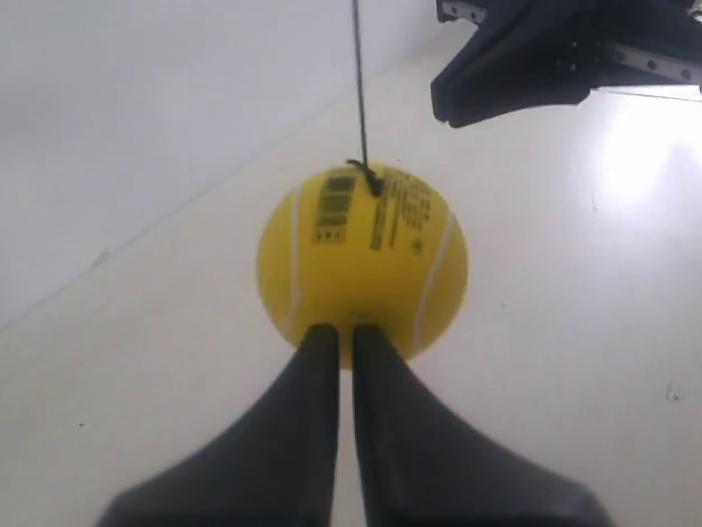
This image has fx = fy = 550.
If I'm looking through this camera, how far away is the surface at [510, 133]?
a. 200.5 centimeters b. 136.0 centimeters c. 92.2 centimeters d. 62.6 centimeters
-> d
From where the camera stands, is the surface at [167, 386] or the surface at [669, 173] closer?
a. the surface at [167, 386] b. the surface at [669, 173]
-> a
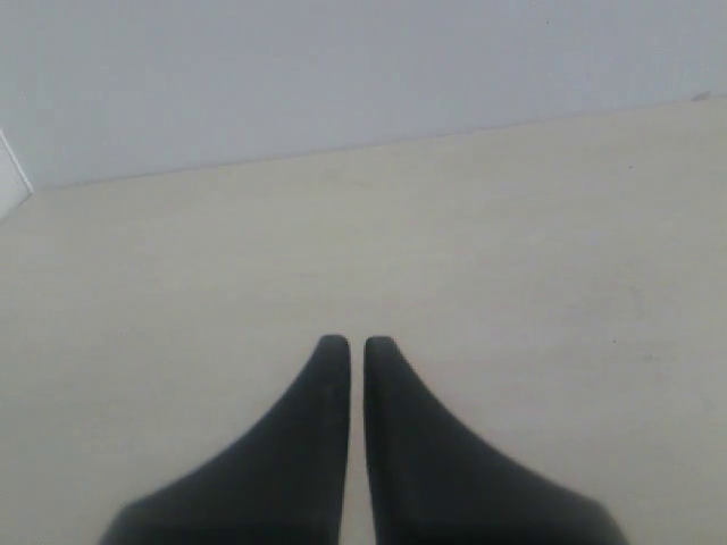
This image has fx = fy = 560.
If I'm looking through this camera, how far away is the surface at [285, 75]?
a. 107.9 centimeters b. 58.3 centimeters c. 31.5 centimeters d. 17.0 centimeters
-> b
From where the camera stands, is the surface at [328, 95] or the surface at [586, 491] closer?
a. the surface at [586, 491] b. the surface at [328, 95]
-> a
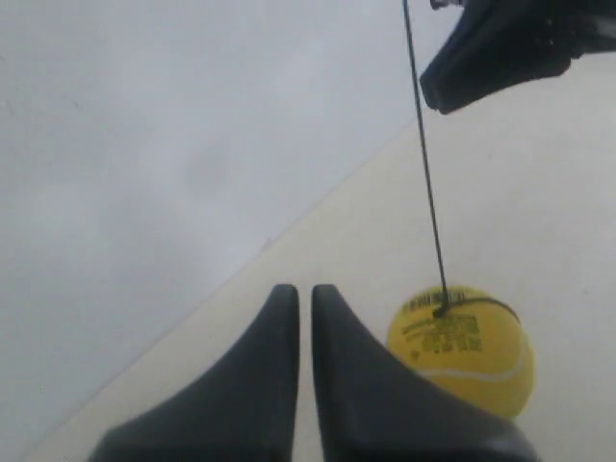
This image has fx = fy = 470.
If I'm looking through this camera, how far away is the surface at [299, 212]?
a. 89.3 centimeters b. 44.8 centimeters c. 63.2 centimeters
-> c
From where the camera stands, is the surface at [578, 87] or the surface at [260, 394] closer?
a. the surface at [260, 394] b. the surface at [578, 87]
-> a
